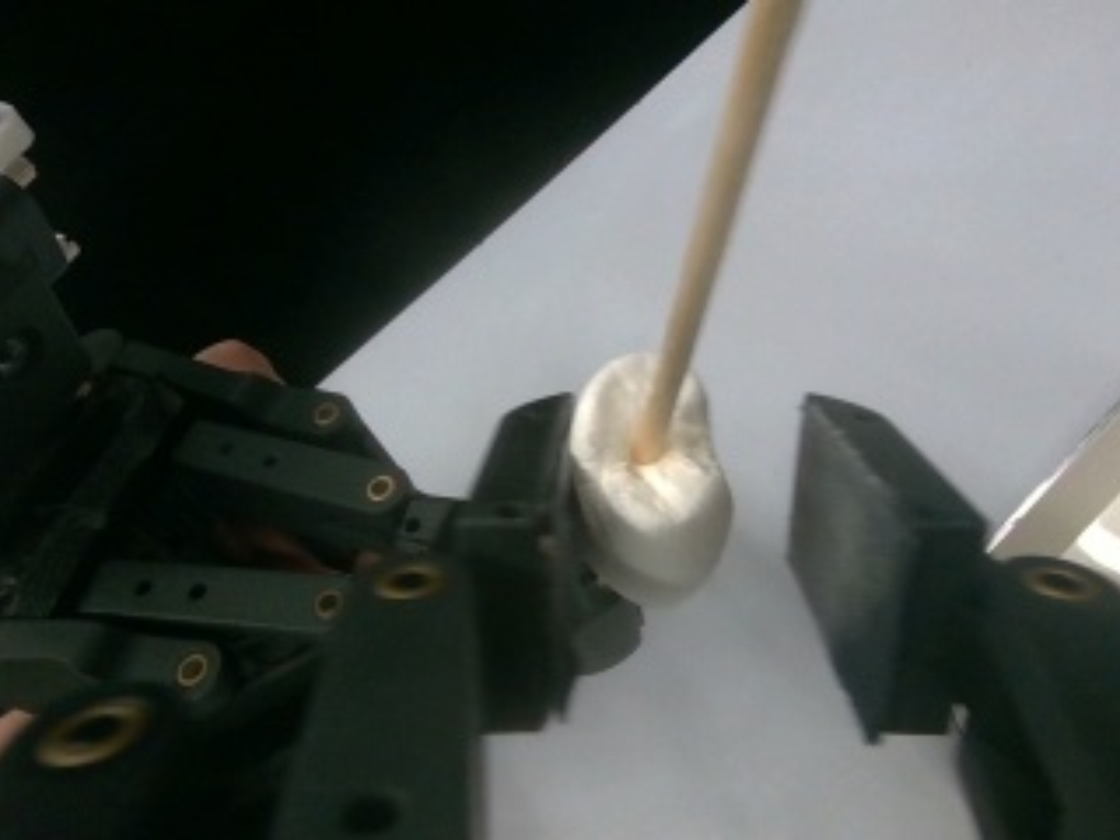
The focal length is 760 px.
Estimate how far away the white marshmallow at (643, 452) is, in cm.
9.6
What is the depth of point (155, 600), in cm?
13.1
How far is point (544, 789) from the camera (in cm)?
22.2
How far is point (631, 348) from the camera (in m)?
0.319
